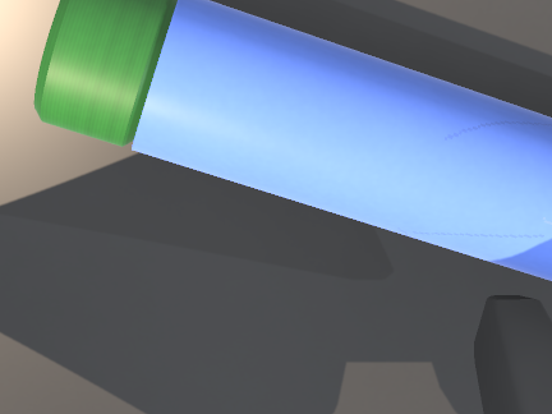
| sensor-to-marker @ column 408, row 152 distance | 83 mm |
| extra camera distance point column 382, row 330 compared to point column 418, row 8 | 25 mm |
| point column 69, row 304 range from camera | 115 mm |
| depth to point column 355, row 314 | 116 mm |
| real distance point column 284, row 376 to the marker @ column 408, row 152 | 51 mm |
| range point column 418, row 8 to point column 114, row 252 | 51 mm |
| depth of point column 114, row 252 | 111 mm |
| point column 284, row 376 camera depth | 122 mm |
